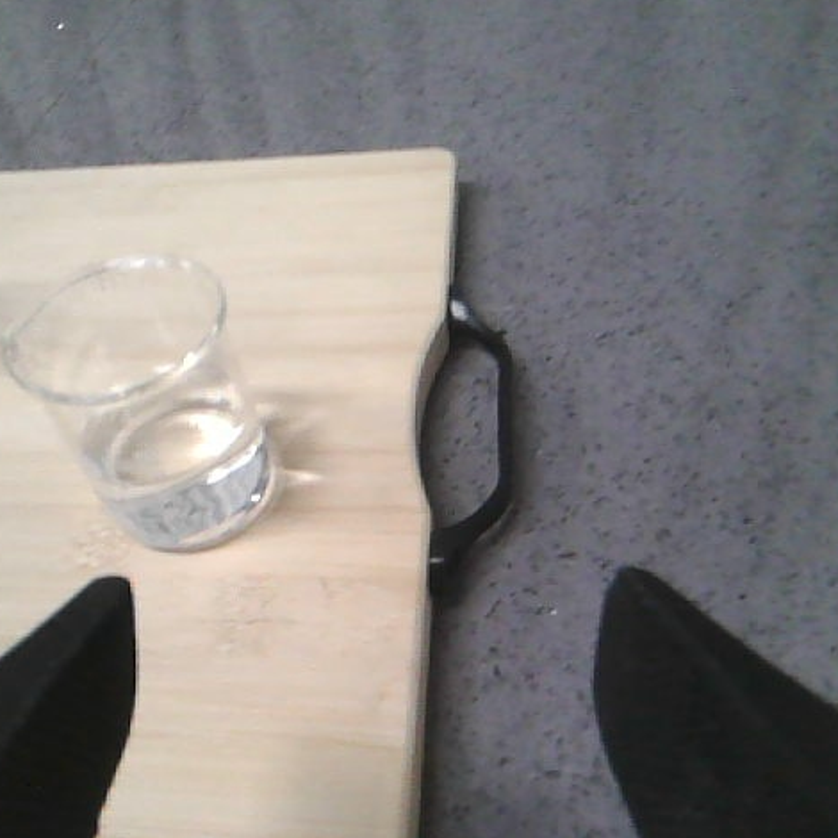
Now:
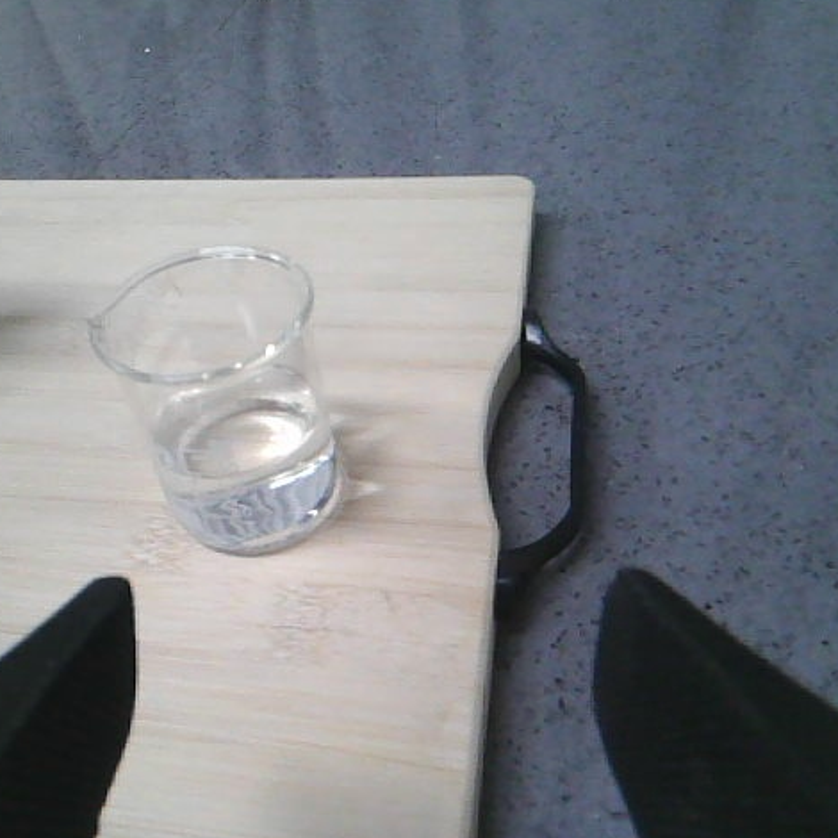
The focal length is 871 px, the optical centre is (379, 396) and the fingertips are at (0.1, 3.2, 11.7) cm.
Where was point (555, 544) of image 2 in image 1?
[487, 518]
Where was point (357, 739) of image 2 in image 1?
[301, 724]
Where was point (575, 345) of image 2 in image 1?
[501, 316]
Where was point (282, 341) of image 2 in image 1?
[200, 348]
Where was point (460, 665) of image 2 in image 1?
[397, 647]
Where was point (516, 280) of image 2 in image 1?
[440, 258]
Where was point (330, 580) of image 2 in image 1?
[268, 571]
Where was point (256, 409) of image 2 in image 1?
[184, 409]
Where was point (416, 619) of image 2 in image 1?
[353, 604]
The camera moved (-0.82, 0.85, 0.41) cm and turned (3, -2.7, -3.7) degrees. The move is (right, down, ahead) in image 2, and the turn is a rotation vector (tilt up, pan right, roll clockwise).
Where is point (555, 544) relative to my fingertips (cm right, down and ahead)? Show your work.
Same point in image 1: (487, 518)
Lens distortion: small
With the camera's turn undone = (487, 518) rotated by (-3, 2.7, 3.7) degrees = (520, 574)
Disparity in x = 520 - 555 = -35 px
Pixels from centre = 520 - 379 = 141 px
Depth = (focal length * move right - pixels from centre * move ahead) / disparity = (871 * (-0.82) - 141 * 0.41) / (-35) = (-714.22 - 57.81) / (-35) = -772.03 / (-35) = 22.1 cm
Right of the camera = (x - centre x) * depth / focal length = (555 - 379) * 22.1 / 871 = 4.5 cm
Down from the camera = (y - centre y) * depth / focal length = (544 - 396) * 22.1 / 871 = 3.8 cm
Offset = (right, down, depth) - fingertips = (4.5, 3.8, 22.1) - (0.1, 3.2, 11.7) = (4.4, 0.6, 10.4) cm
Between the fingers? no
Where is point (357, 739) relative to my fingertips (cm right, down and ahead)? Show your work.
Same point in image 1: (301, 724)
Lens distortion: small
With the camera's turn undone = (301, 724) rotated by (-3, 2.7, 3.7) degrees = (318, 771)
Disparity in x = 318 - 357 = -39 px
Pixels from centre = 318 - 379 = -61 px
Depth = (focal length * move right - pixels from centre * move ahead) / disparity = (871 * (-0.82) - (-61) * 0.41) / (-39) = (-714.22 - (-25.01)) / (-39) = -689.21 / (-39) = 17.7 cm
Right of the camera = (x - centre x) * depth / focal length = (357 - 379) * 17.7 / 871 = -0.4 cm
Down from the camera = (y - centre y) * depth / focal length = (739 - 396) * 17.7 / 871 = 7.0 cm
Offset = (right, down, depth) - fingertips = (-0.4, 7.0, 17.7) - (0.1, 3.2, 11.7) = (-0.5, 3.8, 6.0) cm
Between the fingers? no
